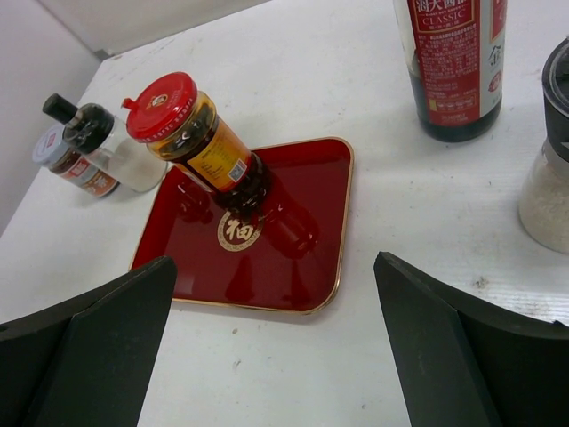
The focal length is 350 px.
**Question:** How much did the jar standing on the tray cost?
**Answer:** I can't tell from the photo.

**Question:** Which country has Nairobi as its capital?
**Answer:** Kenya.

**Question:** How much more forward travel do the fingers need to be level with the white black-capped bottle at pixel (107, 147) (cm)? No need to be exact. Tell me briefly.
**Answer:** The white black-capped bottle at pixel (107, 147): 23 centimetres.

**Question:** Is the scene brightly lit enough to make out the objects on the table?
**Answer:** Yes, it's well lit.

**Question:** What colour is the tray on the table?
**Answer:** Dark red with a gold-coloured rim.

